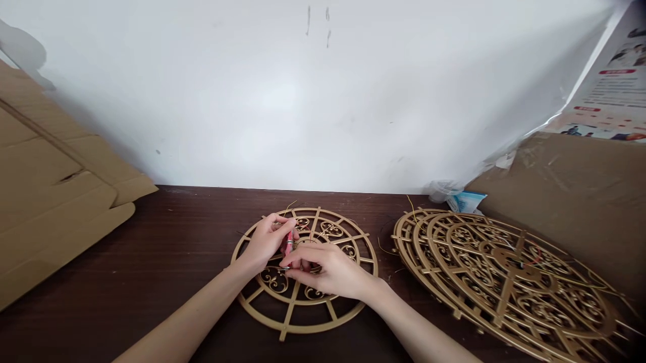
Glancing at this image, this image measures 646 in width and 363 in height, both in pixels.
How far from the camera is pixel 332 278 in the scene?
204 millimetres

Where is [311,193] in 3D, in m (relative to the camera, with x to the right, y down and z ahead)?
(-0.017, 0.045, 0.489)

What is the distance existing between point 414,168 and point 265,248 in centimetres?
43.9

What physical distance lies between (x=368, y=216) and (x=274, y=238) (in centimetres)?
25.9

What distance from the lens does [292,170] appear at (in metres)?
0.416

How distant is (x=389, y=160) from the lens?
412 mm

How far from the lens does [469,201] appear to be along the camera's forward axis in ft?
1.493

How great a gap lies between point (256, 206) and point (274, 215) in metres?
0.127

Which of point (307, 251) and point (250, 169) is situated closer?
point (307, 251)

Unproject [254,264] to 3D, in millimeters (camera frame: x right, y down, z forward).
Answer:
(-87, 150, 224)

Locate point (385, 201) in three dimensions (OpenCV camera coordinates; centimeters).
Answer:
(20.5, 7.6, 48.2)

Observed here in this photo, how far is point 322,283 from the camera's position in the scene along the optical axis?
0.206 meters

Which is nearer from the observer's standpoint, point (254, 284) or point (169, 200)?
point (254, 284)

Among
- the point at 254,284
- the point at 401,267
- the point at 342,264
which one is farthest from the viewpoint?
the point at 401,267

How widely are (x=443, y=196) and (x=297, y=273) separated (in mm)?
506

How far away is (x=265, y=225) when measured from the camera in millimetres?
277

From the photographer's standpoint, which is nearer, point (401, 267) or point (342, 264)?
point (342, 264)

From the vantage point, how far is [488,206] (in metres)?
0.458

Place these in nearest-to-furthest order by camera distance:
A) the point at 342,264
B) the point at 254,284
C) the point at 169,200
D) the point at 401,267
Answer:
1. the point at 342,264
2. the point at 254,284
3. the point at 401,267
4. the point at 169,200

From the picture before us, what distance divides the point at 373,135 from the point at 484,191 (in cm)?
41.8

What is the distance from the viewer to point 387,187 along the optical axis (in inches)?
19.91

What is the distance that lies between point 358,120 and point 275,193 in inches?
12.85

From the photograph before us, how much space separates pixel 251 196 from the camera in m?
0.448
